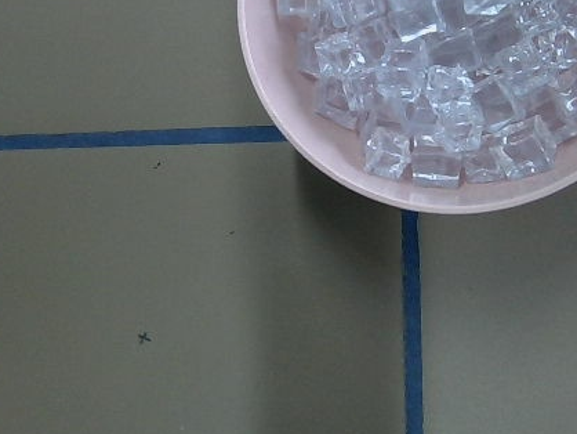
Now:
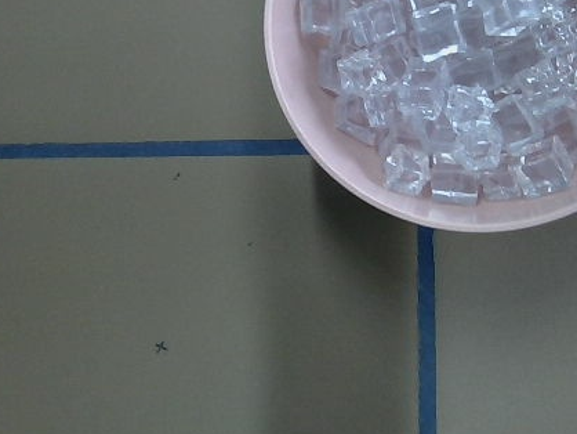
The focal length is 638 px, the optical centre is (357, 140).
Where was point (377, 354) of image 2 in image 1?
[362, 341]
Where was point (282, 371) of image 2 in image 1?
[266, 360]
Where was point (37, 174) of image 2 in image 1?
[17, 166]
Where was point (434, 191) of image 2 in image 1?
[415, 174]
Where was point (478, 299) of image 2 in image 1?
[464, 283]
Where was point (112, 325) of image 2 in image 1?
[95, 317]
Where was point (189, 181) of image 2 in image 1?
[170, 170]
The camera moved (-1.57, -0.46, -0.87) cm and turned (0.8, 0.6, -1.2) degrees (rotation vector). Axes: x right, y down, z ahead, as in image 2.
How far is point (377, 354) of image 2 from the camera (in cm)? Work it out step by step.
In image 1: (362, 341)
Lens distortion: small
With the camera's turn undone = (362, 341) rotated by (-0.8, -0.6, 1.2) degrees = (351, 351)
Disparity in x = 351 - 377 = -26 px
Pixels from centre = 351 - 357 = -6 px
Depth = (focal length * move right - pixels from centre * move ahead) / disparity = (638 * (-1.57) - (-6) * (-0.87)) / (-26) = (-1001.66 - 5.22) / (-26) = -1006.88 / (-26) = 38.7 cm
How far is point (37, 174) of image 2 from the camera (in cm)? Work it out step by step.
In image 1: (17, 166)
Lens distortion: small
With the camera's turn undone = (17, 166) rotated by (-0.8, -0.6, 1.2) degrees = (8, 168)
Disparity in x = 8 - 37 = -29 px
Pixels from centre = 8 - 357 = -349 px
Depth = (focal length * move right - pixels from centre * move ahead) / disparity = (638 * (-1.57) - (-349) * (-0.87)) / (-29) = (-1001.66 - 303.63) / (-29) = -1305.29 / (-29) = 45.0 cm
